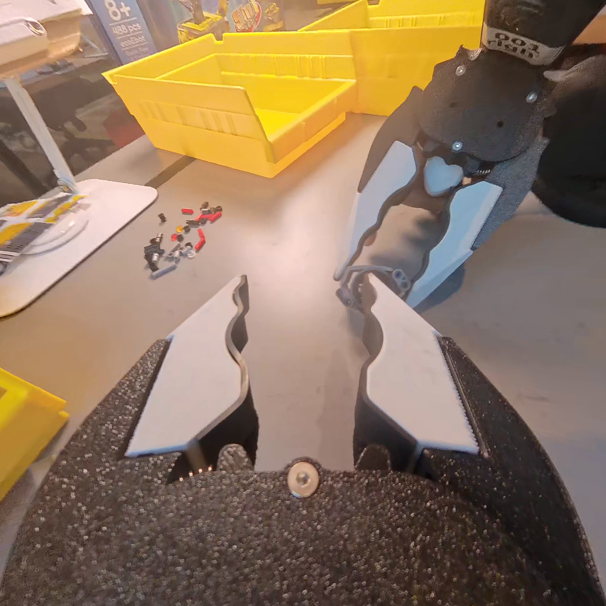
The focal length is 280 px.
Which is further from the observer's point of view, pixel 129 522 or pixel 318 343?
pixel 318 343

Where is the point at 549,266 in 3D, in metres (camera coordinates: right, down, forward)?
(0.202, -0.029, 0.219)

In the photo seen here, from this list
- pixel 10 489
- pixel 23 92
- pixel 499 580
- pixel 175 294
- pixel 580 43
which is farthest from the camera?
pixel 580 43

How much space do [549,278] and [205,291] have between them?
29.0 cm

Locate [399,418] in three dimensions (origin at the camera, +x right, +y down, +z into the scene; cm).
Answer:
(2.4, 2.8, 6.7)

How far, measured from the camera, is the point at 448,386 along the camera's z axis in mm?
74

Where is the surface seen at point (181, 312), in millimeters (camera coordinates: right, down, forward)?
(-107, 9, 248)

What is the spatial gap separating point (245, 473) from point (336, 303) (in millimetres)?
182

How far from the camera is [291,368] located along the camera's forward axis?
19.9 cm

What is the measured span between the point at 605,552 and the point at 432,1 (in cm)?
68.5

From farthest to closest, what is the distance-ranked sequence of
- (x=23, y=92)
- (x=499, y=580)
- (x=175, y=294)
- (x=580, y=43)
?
(x=580, y=43) → (x=23, y=92) → (x=175, y=294) → (x=499, y=580)

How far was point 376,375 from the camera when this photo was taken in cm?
7.8

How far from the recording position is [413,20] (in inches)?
18.53

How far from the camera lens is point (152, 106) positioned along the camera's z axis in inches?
15.40

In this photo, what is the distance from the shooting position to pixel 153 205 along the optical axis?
0.366 m

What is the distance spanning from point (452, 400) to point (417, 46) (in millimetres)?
452

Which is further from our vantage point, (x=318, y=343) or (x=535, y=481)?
(x=318, y=343)

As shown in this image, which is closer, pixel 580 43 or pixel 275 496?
pixel 275 496

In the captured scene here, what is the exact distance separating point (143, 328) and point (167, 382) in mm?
194

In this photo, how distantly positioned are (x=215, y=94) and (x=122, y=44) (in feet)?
0.951

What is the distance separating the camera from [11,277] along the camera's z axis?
306 millimetres

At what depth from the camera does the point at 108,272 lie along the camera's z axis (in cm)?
29.5

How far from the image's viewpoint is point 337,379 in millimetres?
190
